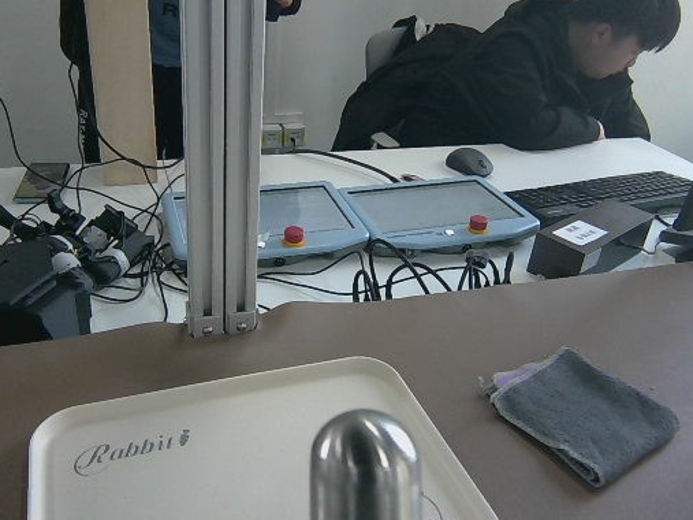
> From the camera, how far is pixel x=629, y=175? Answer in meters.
1.348m.
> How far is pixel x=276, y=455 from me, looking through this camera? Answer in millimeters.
493mm.
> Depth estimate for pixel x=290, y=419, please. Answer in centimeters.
52.7cm.
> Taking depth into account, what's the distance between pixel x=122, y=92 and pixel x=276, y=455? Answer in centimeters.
78.1cm.
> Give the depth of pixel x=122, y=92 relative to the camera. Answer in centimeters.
105.6cm.
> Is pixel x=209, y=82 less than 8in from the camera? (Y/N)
N.
